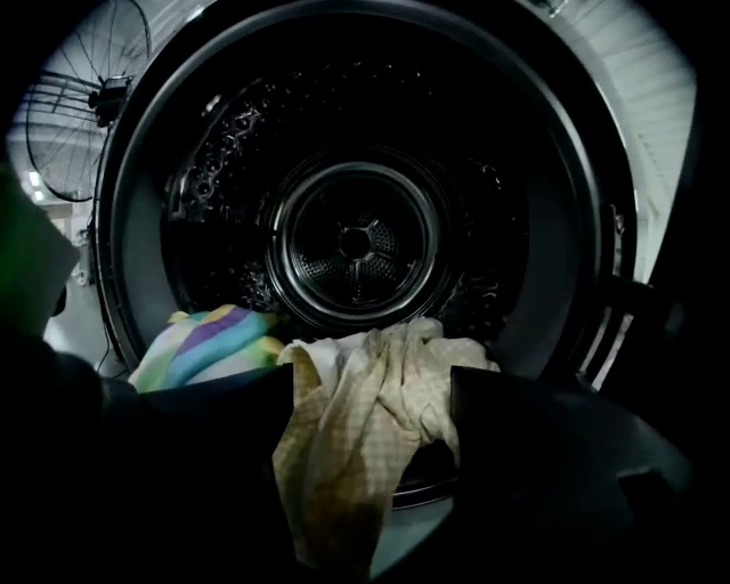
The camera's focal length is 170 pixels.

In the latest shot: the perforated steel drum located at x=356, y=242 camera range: 51 centimeters.
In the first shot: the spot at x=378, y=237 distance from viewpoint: 50 centimeters.
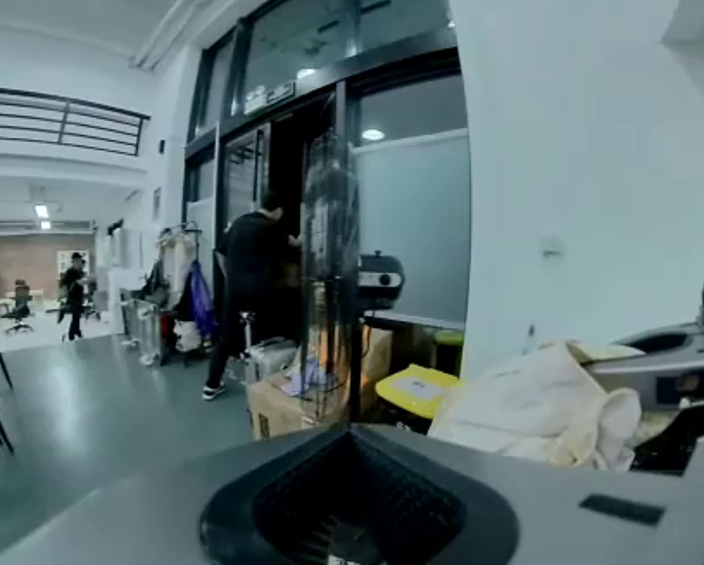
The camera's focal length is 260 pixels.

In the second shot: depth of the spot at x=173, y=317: 242 centimeters.
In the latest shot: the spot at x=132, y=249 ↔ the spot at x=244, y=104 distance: 294 centimeters.
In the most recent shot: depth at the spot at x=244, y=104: 244 centimeters.
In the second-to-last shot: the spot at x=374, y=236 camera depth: 50 centimeters.
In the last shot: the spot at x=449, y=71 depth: 144 centimeters.
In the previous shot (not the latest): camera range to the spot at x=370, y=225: 50 centimeters.
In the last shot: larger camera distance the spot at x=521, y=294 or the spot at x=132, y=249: The spot at x=132, y=249.
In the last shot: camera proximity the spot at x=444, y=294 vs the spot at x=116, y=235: The spot at x=444, y=294.
